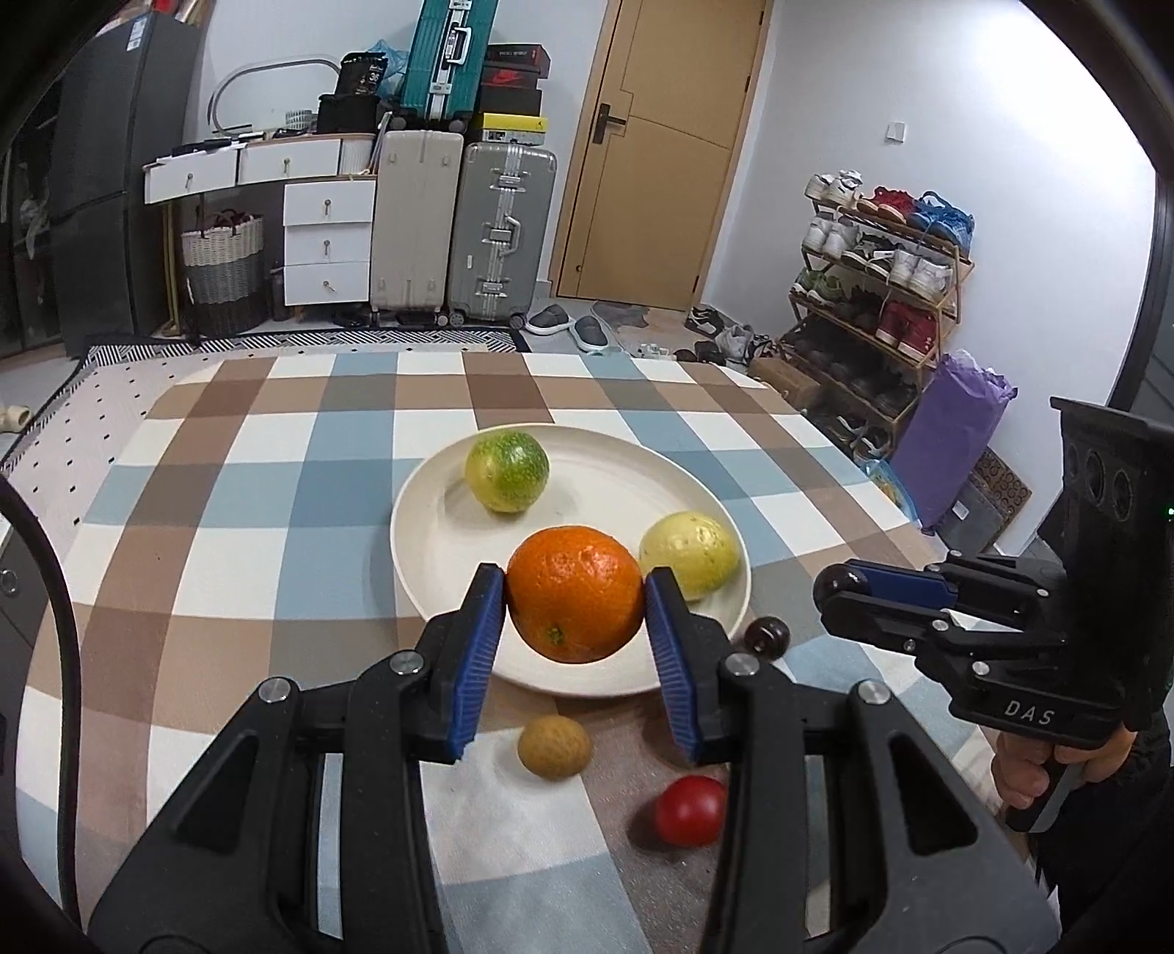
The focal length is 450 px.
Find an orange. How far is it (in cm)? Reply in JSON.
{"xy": [572, 584], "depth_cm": 11.8}
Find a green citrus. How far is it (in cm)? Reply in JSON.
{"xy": [507, 468], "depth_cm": 27.3}
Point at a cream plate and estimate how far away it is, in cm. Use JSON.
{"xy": [613, 485], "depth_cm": 34.9}
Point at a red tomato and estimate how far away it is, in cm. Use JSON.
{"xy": [690, 809], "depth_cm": 14.4}
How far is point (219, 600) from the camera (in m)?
0.194
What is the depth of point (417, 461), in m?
0.336
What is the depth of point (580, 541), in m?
0.126
